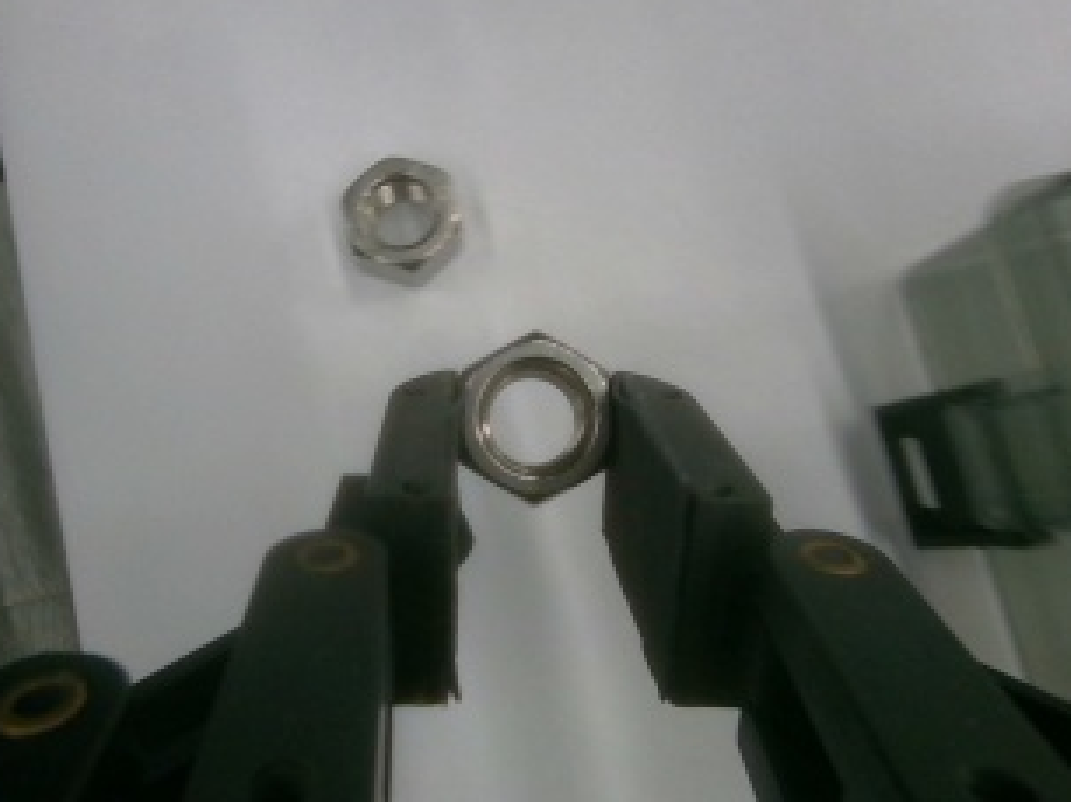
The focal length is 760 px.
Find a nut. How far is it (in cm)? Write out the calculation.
Position in the image: (400, 208)
Edges: (402, 159), (402, 278)
Apparent size = 278 - 159 = 119 px
Physical size ≈ 2.2 cm
Depth = focal length * physical size / apparent size = 760 * 2.2 / 119 = 14.1 cm
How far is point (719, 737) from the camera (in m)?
0.14
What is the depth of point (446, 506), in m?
0.07
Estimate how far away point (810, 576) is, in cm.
6.6
